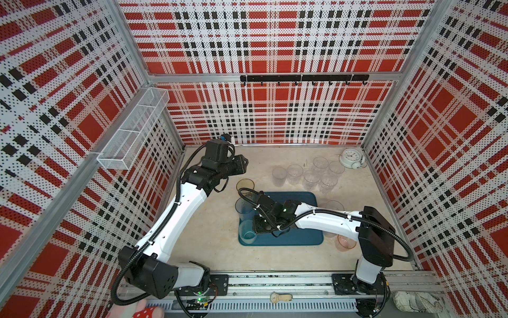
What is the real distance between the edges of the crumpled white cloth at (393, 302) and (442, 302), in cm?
16.8
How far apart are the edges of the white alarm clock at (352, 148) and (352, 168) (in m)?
0.130
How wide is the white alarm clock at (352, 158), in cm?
13.9
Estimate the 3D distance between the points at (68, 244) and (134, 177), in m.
0.326
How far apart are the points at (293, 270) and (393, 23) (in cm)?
106.1
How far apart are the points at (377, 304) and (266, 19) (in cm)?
114.0
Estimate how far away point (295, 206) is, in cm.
58.8
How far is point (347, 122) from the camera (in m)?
1.155
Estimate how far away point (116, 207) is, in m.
0.737
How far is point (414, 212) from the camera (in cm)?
87.5
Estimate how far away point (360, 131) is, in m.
1.199
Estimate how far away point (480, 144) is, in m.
0.601
